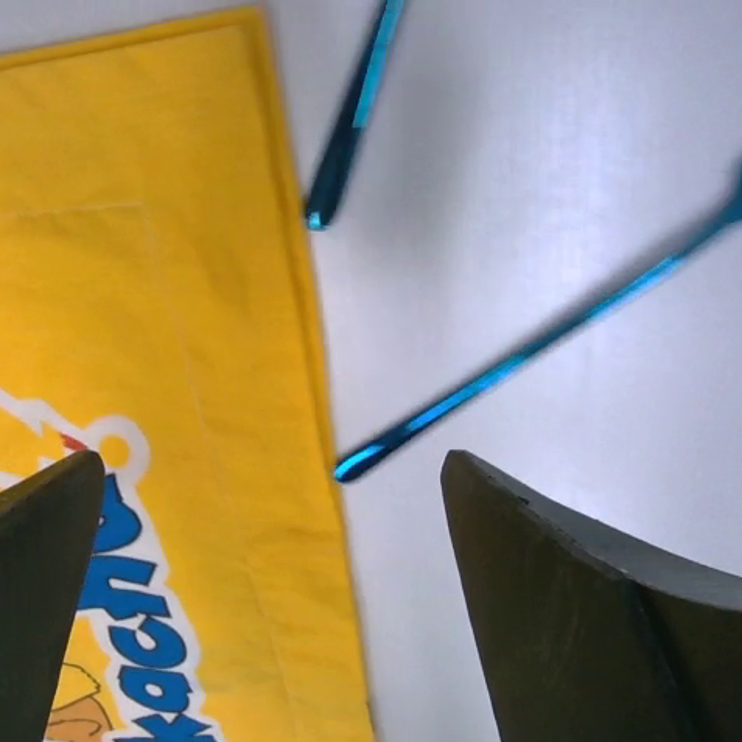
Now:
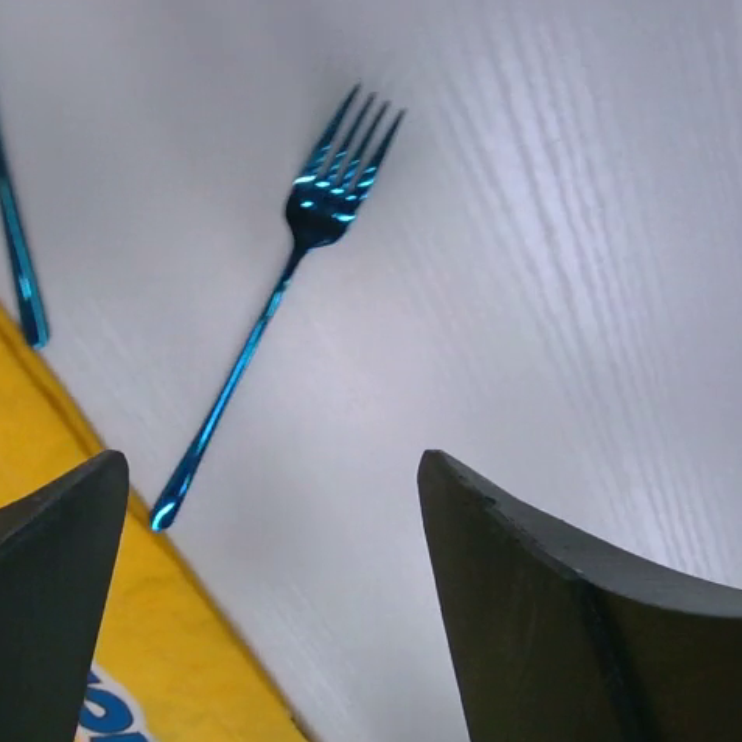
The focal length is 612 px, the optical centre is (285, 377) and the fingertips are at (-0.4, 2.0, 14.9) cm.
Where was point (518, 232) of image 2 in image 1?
out of view
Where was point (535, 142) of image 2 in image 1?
out of view
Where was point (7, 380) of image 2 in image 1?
[254, 255]
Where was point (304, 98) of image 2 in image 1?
out of view
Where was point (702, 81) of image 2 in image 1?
out of view
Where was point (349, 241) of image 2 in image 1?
out of view
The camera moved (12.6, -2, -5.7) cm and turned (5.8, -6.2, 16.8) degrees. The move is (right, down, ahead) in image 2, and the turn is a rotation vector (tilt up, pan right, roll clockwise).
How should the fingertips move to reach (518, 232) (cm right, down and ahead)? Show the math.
Same point in image 1: out of view, so can't triangulate
Depth by eye ~ 21.2 cm
Right of the camera = (x - centre x) * depth / focal length = (518 - 285) * 21.2 / 612 = 8.1 cm
Down from the camera = (y - centre y) * depth / focal length = (232 - 377) * 21.2 / 612 = -5.0 cm
Offset = (right, down, depth) - fingertips = (8.1, -5.0, 21.2) - (-0.4, 2.0, 14.9) = (8.5, -7.0, 6.3) cm
Is that point where the fingertips would close? no
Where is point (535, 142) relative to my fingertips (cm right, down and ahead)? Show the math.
Same point in image 1: out of view, so can't triangulate
Depth by eye ~ 19.9 cm
Right of the camera = (x - centre x) * depth / focal length = (535 - 285) * 19.9 / 612 = 8.1 cm
Down from the camera = (y - centre y) * depth / focal length = (142 - 377) * 19.9 / 612 = -7.6 cm
Offset = (right, down, depth) - fingertips = (8.1, -7.6, 19.9) - (-0.4, 2.0, 14.9) = (8.5, -9.6, 5.0) cm
Is that point where the fingertips would close? no
